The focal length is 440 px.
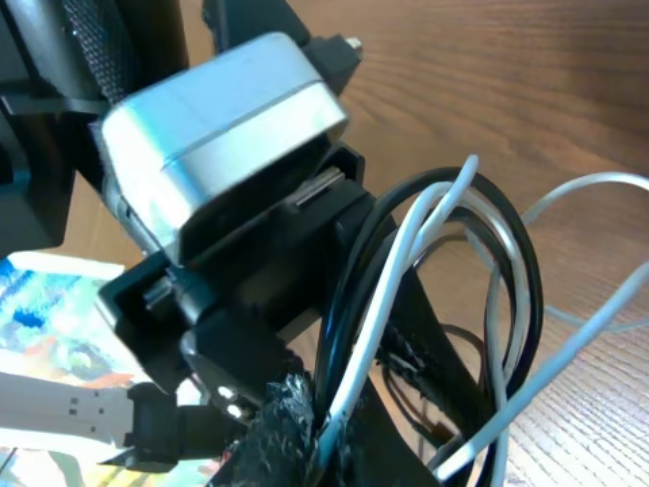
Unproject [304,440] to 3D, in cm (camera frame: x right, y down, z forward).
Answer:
(-0.3, 3.0, 6.7)

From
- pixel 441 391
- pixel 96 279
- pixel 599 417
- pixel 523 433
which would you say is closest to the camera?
pixel 441 391

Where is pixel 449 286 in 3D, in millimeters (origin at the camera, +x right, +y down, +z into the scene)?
(95, 32, 337)

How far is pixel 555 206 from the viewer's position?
0.917 feet

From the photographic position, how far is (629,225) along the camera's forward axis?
0.796 feet

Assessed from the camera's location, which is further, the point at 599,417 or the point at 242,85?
the point at 599,417

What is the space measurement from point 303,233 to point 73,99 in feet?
0.309

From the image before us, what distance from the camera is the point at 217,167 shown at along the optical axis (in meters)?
0.074

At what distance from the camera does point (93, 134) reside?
17.7 cm

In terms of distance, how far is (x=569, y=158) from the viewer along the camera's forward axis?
27.8cm

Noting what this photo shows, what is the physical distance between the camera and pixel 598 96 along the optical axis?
27.0 centimetres

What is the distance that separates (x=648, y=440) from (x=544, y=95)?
0.214 metres

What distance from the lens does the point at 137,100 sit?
74mm

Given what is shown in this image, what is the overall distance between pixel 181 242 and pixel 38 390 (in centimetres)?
42.0

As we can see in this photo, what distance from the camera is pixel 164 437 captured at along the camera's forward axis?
490 millimetres

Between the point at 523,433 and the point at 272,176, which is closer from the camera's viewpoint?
the point at 272,176

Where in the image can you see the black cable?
(534, 275)

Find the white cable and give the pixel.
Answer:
(423, 244)

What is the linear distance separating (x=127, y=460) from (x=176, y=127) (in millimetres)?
481
